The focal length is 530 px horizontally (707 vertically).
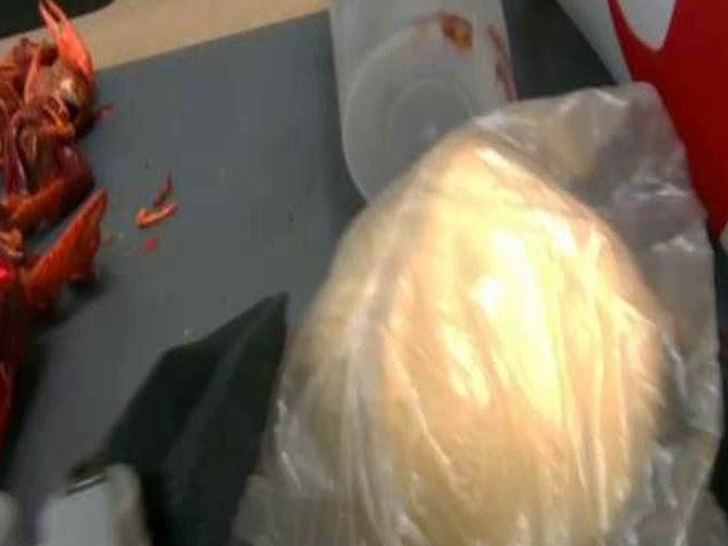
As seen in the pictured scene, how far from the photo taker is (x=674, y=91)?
0.147 metres

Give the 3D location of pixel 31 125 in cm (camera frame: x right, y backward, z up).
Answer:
(-16.4, -28.4, 5.5)

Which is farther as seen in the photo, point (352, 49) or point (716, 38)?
point (352, 49)

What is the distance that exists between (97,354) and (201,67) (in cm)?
20.8

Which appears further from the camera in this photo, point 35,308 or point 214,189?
point 214,189

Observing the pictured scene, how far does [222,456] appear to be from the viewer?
0.309ft

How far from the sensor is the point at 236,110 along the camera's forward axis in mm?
304

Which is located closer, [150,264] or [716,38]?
[716,38]

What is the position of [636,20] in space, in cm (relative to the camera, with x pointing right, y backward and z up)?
(8.5, -16.0, 5.9)

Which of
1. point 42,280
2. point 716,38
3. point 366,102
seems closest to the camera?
point 716,38

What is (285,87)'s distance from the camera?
1.015 ft

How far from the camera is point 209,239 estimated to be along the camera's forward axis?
0.733ft

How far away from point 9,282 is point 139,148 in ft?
0.454

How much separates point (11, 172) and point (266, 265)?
0.149 meters

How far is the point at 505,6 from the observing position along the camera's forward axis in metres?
0.306

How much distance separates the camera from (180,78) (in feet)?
1.169

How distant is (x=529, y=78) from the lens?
243 millimetres

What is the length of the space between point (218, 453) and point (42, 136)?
0.782ft

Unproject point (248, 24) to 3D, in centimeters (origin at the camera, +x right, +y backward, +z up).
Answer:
(-8.2, -40.2, 13.5)

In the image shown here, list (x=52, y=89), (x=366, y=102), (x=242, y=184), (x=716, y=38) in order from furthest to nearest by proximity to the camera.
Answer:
(x=52, y=89) > (x=242, y=184) > (x=366, y=102) > (x=716, y=38)

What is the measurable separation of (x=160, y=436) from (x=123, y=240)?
0.562 ft

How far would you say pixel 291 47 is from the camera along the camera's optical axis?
0.348 meters

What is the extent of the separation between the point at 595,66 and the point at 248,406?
20.2 cm
